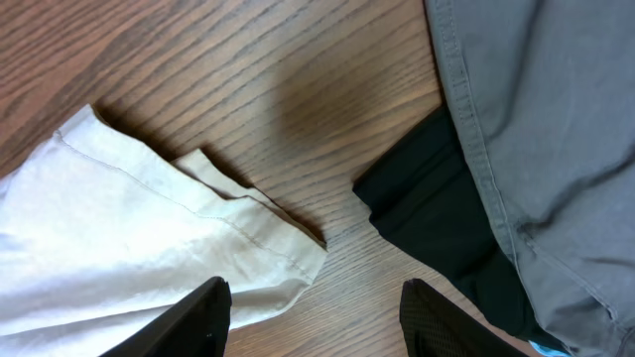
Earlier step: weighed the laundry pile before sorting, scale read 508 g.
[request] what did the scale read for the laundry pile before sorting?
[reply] 508 g
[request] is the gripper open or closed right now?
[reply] open
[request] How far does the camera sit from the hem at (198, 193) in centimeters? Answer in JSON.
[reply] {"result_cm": 23.9}
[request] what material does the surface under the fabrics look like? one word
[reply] wood
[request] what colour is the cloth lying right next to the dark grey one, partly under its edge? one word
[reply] black
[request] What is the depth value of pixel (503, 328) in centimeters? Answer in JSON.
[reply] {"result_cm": 26.4}
